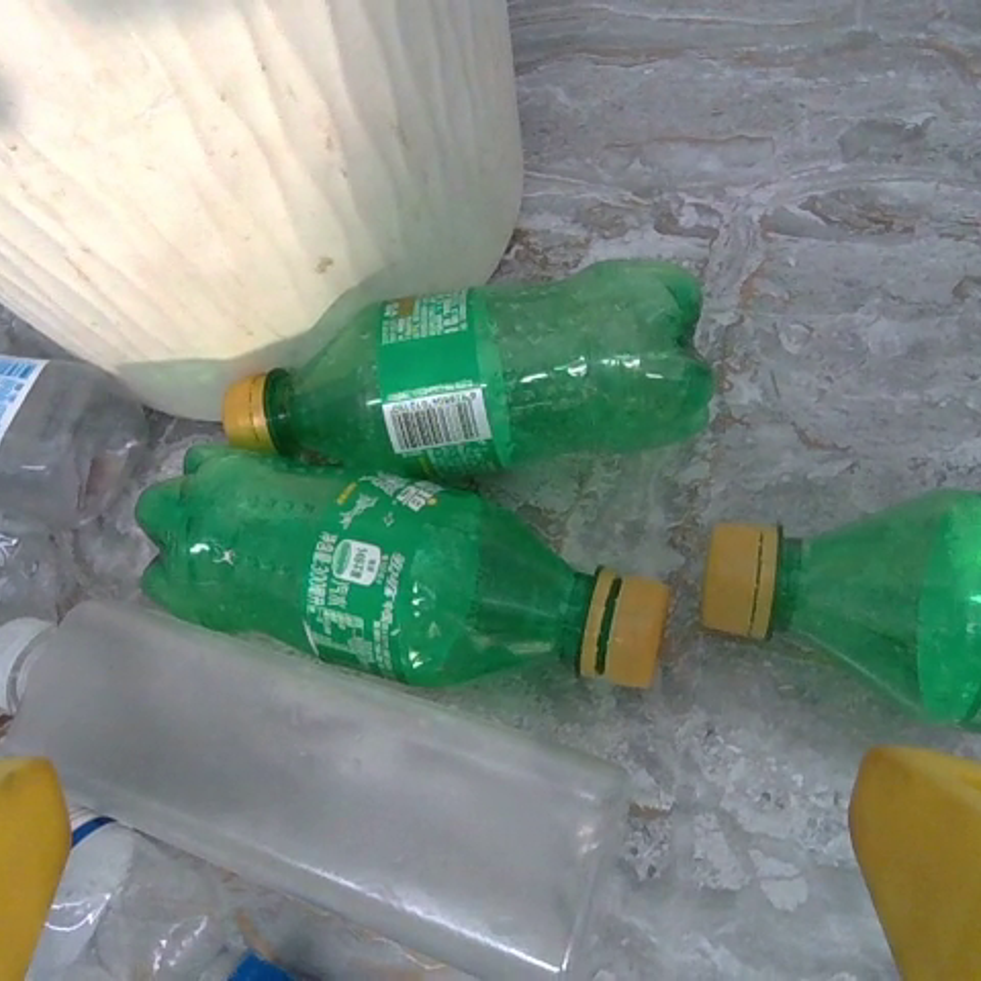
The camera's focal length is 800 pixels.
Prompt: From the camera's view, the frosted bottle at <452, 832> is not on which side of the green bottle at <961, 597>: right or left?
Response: right

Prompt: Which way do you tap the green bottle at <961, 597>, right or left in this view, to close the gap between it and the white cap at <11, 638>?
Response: left

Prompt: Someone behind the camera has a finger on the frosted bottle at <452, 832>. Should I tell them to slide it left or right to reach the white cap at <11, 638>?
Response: left

